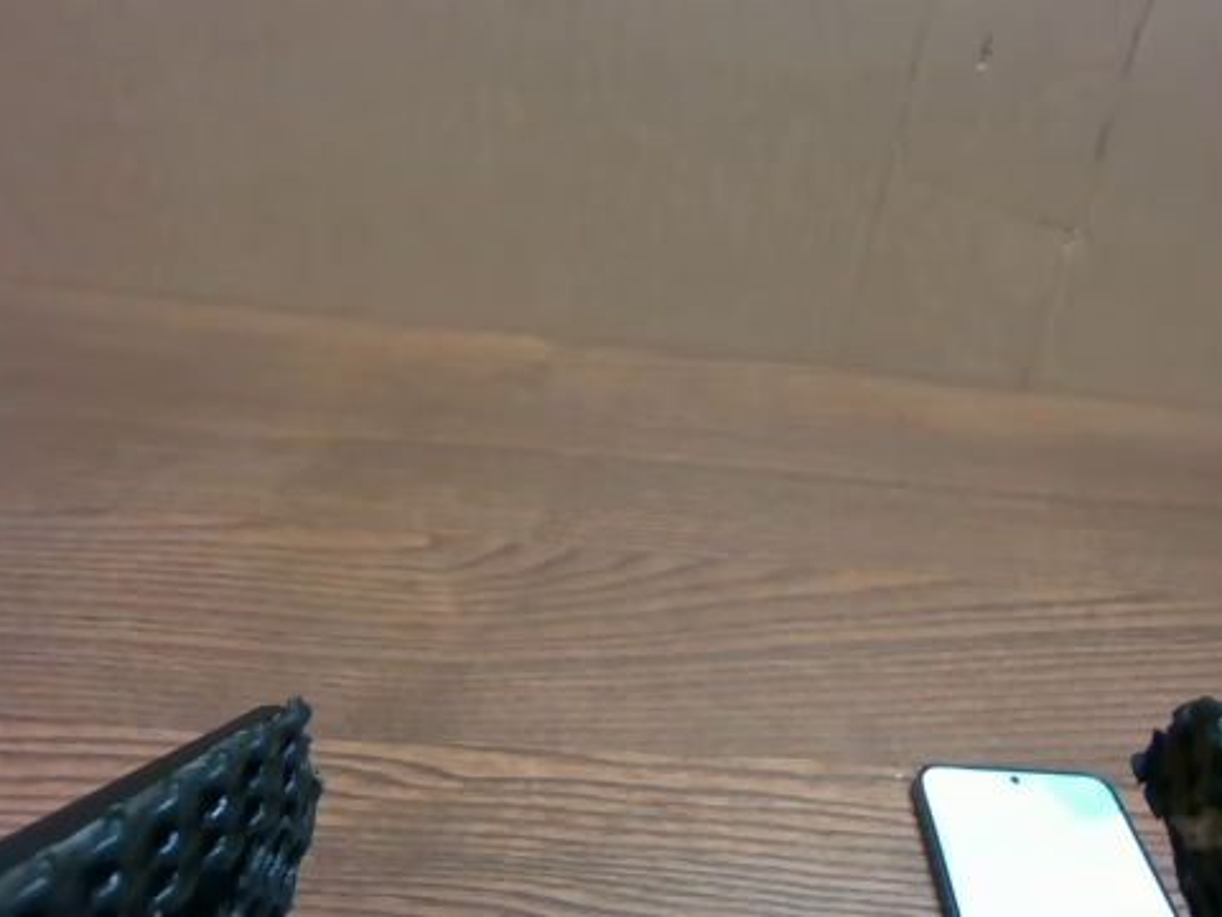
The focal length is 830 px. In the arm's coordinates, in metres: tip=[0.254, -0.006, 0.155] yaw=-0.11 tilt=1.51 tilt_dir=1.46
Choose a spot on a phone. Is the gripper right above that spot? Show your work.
Phone: pixel (1032, 841)
Where the gripper would land: below the image
Error right in the image ≈ 0.135 m
Error up in the image ≈ 0.115 m
Image right, in the arm's axes = (cos(yaw), sin(yaw)) = (cos(-0.11), sin(-0.11)) = (0.994, -0.110)
Image up, in the arm's axes = (-sin(yaw), cos(yaw)) = (0.110, 0.994)
Move = error right × image right + error up × image up = 0.135 × (0.994, -0.110) + 0.115 × (0.110, 0.994) = (0.147, 0.099) m
Goal = tip + move = (0.254, -0.006) + (0.147, 0.099) = (0.401, 0.093) m
Distance to move = √(0.147² + 0.099²) = 0.177 m
Lined up (within 0.02 m)? 0.177 ≥ 0.02, so no
